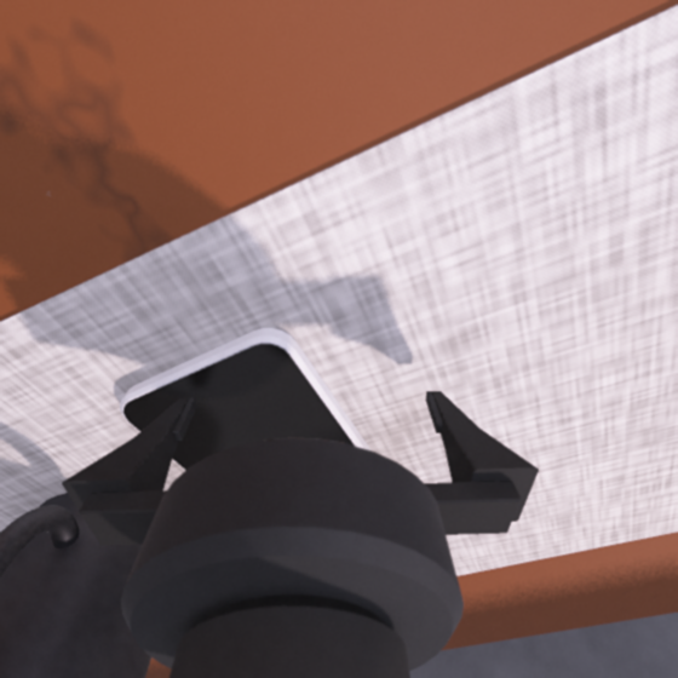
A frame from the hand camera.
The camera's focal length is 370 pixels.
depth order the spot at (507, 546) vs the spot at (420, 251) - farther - the spot at (507, 546)
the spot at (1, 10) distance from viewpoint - 8.6 cm
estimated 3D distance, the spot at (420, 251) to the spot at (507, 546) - 19.9 cm
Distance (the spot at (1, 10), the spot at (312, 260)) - 9.3 cm
